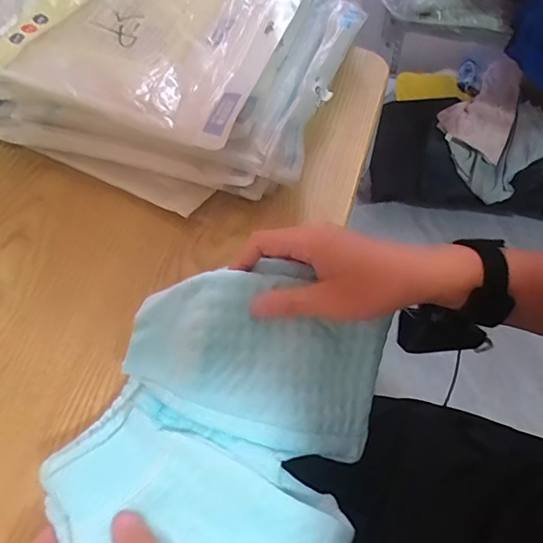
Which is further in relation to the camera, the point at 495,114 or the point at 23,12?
the point at 495,114

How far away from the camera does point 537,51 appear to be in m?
0.724

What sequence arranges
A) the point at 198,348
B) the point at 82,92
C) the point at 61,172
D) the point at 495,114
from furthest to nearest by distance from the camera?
the point at 495,114 → the point at 61,172 → the point at 82,92 → the point at 198,348

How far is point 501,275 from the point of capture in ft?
1.039

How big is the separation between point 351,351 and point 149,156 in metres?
0.245

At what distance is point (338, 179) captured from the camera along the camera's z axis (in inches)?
18.14

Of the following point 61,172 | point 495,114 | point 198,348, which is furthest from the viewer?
point 495,114

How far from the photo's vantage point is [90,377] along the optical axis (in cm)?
38.1

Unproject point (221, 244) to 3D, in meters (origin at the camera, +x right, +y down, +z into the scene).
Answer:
(-0.044, -0.026, 0.432)

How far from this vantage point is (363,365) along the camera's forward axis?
366mm

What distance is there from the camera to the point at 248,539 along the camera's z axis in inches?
11.98

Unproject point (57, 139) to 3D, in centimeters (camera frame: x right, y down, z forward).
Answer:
(-19.4, -12.3, 44.4)

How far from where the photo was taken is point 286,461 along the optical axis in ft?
1.112

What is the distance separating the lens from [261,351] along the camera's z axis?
13.36 inches

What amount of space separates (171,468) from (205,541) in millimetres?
48

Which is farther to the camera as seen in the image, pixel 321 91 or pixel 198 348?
pixel 321 91

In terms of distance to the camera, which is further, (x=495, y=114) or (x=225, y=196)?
(x=495, y=114)

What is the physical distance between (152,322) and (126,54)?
10.66 inches

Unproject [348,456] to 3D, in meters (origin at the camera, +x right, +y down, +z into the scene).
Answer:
(0.062, 0.146, 0.372)

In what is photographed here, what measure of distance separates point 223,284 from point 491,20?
0.697 metres

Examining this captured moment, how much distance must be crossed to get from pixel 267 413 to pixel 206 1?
0.405 meters

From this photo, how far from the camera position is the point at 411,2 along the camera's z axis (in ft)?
2.488

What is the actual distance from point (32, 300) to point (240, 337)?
7.50 inches
